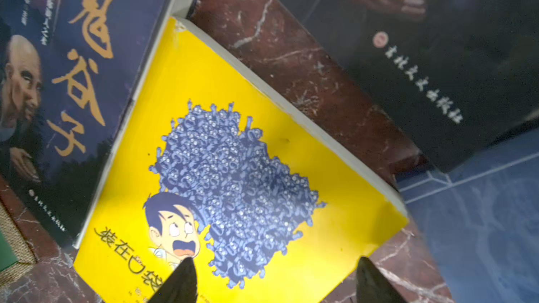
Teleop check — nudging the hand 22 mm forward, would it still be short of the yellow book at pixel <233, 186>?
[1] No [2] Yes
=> [2] Yes
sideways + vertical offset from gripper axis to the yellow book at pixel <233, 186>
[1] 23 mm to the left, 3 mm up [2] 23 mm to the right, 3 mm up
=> [1] 23 mm to the left, 3 mm up
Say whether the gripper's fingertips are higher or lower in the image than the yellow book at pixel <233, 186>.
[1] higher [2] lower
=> [2] lower
